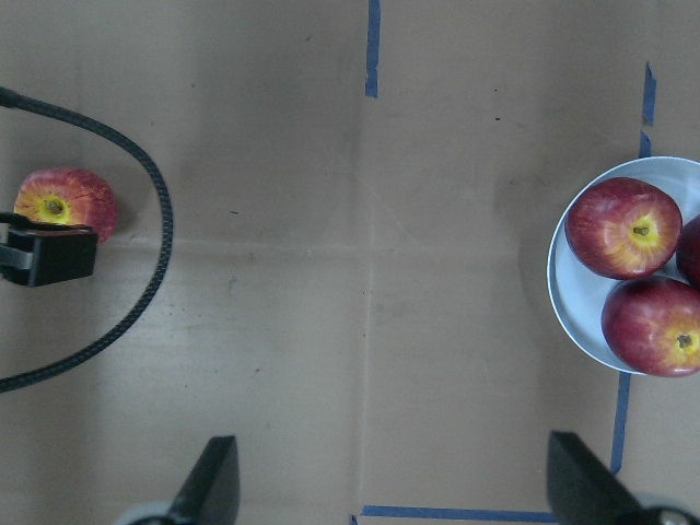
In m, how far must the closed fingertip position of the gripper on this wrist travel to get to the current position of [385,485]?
0.334

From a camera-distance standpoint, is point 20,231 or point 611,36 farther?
point 611,36

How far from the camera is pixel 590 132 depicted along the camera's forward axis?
1.404 ft

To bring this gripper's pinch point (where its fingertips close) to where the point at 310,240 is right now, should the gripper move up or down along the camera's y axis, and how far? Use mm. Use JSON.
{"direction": "up", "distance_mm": 77}

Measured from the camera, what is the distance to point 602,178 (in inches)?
16.49

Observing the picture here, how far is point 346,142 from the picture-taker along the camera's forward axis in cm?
43.1

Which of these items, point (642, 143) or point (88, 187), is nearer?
point (88, 187)

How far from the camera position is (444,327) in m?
0.445

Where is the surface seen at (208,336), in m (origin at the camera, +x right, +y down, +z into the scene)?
(-0.131, 0.068, 0.448)

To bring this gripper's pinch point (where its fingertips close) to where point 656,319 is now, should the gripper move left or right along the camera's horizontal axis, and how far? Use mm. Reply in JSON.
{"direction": "right", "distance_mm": 215}

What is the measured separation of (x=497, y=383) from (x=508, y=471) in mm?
84

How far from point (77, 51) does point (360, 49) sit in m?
0.240

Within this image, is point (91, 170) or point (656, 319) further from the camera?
point (91, 170)

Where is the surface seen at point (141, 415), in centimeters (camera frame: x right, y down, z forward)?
(-19.4, 14.1, 45.6)

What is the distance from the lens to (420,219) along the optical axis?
0.436 m

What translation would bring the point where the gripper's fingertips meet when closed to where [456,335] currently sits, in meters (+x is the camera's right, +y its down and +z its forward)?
(0.077, 0.007, 0.286)

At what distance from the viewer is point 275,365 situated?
45.0 centimetres

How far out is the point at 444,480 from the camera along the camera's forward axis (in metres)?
0.459

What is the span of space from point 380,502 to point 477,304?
0.664ft

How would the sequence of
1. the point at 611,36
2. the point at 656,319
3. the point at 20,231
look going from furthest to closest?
the point at 611,36 > the point at 656,319 > the point at 20,231

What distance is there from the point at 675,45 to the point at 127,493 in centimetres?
62.1

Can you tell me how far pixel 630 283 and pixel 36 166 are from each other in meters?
0.508

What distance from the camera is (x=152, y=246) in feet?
1.446

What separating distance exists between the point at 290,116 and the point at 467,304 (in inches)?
8.77

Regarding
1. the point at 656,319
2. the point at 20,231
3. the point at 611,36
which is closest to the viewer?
the point at 20,231

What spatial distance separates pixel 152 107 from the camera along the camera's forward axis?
16.91 inches

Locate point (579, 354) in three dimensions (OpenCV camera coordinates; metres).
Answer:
(0.197, 0.085, 0.447)
